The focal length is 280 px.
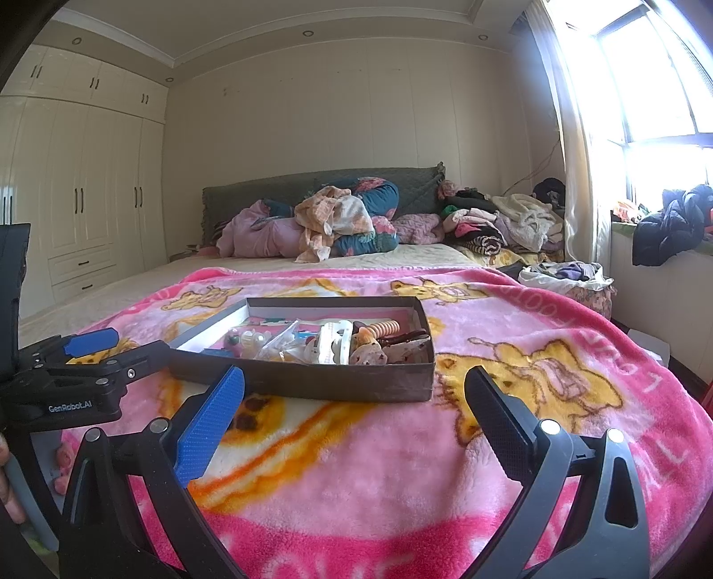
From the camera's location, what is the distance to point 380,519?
0.411ft

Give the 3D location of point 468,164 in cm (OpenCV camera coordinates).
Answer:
(103.9, -116.8, 214.2)

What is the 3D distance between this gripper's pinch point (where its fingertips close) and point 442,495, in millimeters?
110

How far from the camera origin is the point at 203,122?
2.179 metres

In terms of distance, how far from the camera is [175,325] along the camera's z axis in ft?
1.421

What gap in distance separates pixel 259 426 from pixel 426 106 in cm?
269.5

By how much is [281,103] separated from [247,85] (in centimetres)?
49.7

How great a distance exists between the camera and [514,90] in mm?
1841

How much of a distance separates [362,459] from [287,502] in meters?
0.066

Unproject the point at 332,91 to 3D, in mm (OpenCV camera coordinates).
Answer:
(-208, -1883, 2063)

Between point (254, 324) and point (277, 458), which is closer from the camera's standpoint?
point (277, 458)

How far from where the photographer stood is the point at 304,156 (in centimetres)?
225.7

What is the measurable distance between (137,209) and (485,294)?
3068 millimetres

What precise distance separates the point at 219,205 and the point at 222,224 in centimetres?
23.0

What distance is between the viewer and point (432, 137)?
2117mm

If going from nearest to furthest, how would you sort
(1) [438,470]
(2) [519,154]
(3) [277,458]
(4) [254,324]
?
(1) [438,470] → (3) [277,458] → (4) [254,324] → (2) [519,154]

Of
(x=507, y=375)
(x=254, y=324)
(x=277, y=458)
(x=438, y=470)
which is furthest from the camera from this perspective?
(x=254, y=324)

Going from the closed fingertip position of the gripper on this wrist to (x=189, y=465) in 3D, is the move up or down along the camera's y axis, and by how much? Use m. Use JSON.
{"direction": "down", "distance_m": 0.017}

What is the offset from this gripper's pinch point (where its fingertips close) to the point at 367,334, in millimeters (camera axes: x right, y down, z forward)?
(13, 8, 155)

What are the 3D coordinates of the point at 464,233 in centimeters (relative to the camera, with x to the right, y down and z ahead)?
(69.9, -37.8, 162.1)

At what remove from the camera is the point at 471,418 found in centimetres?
20.1

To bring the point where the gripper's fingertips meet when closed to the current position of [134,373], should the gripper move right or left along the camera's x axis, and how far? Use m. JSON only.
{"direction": "left", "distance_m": 0.127}

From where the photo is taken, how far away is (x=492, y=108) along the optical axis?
1.954 meters

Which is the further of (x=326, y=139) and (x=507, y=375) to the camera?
(x=326, y=139)

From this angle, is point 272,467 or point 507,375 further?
point 507,375

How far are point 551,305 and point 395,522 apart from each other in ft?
1.453

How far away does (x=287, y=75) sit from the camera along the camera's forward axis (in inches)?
79.51
